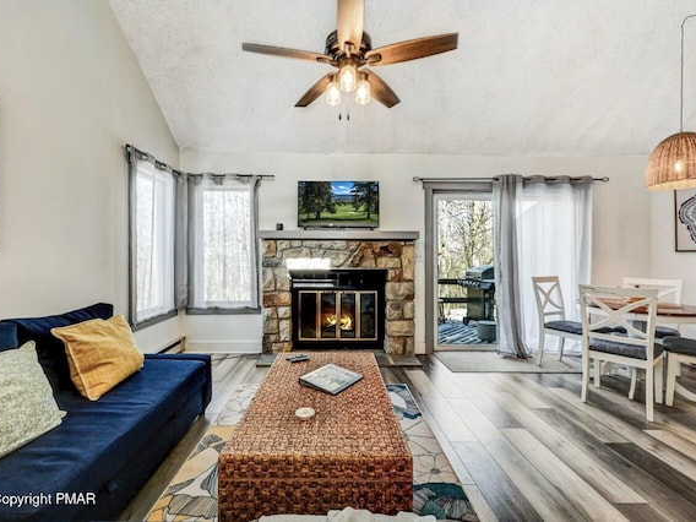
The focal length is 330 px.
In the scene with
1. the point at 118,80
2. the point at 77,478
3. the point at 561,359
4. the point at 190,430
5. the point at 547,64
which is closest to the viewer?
the point at 77,478

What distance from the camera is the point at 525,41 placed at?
3179 millimetres

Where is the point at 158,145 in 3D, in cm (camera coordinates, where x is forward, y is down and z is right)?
(355, -126, -206)

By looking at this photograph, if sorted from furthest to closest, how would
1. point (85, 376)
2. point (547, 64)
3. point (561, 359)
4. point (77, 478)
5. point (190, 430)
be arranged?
point (561, 359)
point (547, 64)
point (190, 430)
point (85, 376)
point (77, 478)

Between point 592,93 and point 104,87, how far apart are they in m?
4.75

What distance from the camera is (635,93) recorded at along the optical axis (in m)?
3.73

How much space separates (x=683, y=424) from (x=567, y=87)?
10.5ft

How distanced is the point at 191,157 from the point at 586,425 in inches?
187

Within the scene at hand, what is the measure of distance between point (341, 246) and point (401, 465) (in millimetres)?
2869

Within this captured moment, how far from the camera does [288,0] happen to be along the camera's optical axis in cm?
279

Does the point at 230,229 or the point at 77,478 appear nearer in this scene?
the point at 77,478

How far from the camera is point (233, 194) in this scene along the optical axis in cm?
412

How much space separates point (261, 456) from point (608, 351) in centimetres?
292

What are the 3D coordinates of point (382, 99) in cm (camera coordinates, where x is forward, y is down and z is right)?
(266, -128, 27)

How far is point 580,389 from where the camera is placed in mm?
3185

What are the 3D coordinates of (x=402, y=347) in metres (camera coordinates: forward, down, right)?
(4.08, 1.04, 0.65)

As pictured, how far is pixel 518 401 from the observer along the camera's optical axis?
292 cm

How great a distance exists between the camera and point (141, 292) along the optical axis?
10.6ft

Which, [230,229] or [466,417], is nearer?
[466,417]

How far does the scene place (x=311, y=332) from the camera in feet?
13.4

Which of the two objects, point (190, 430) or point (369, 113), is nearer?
point (190, 430)

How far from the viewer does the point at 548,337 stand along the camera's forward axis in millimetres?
4317

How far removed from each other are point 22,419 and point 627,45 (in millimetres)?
5190
